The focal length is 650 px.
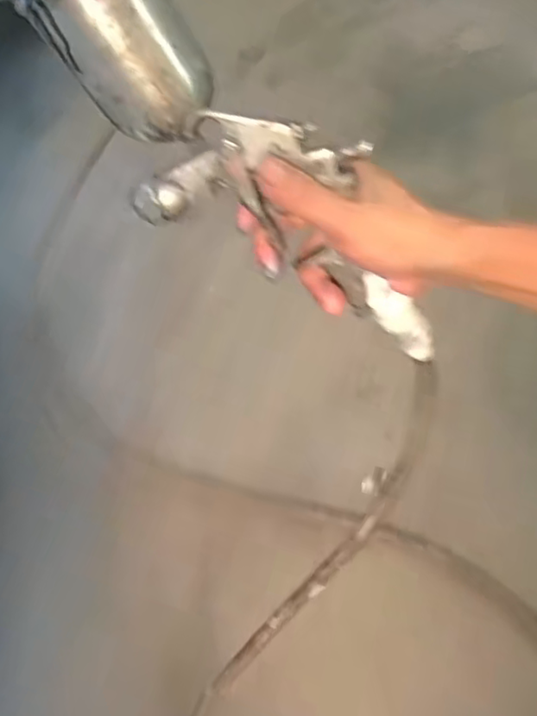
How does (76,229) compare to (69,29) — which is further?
(76,229)

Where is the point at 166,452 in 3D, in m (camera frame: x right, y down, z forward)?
(-0.130, 0.118, 0.915)

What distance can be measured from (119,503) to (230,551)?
15.4 cm

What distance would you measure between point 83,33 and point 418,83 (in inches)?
42.68

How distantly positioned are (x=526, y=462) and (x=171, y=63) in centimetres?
60.7

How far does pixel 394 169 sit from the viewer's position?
107.7 cm

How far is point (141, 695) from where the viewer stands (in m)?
0.73

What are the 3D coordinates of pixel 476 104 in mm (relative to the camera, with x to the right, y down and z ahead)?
(430, -522, 1251)

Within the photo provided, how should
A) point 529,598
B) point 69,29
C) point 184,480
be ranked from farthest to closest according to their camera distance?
point 184,480, point 529,598, point 69,29

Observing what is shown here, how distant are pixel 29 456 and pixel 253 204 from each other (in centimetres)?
60.3

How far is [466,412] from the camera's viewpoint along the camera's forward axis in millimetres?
792

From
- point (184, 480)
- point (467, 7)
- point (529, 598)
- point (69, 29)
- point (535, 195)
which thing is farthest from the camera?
point (467, 7)

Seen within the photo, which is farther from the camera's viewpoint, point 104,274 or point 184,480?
point 104,274

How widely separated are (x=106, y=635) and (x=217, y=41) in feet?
4.99

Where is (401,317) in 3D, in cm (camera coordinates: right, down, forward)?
(9.2, -2.8, 44.0)

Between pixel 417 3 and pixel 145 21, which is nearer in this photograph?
pixel 145 21

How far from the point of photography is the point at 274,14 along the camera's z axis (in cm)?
170.7

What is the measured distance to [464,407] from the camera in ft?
2.60

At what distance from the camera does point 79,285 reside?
1.10 meters

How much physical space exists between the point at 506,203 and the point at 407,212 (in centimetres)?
74.9

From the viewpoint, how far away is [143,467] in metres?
0.88

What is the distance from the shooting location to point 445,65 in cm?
128.1

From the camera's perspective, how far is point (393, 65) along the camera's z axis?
4.209ft
